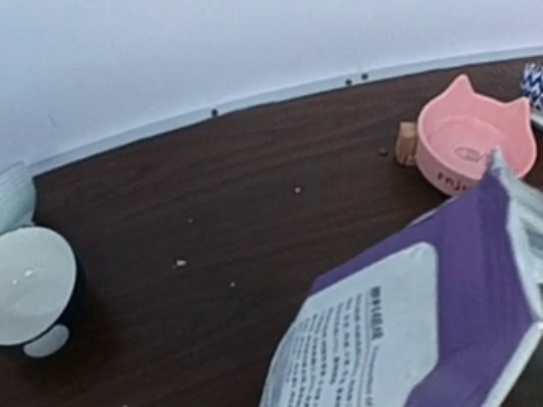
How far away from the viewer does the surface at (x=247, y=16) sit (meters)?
The camera is 0.562 m from the surface at (x=247, y=16).
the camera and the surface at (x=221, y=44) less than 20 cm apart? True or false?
false
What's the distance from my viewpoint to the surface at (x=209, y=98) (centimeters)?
63.1 cm.
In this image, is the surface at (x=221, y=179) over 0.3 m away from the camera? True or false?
true
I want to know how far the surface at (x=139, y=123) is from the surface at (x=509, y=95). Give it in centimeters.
It comes to 46.3 cm.
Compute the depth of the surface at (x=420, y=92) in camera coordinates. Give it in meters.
I'd estimate 0.633 m.
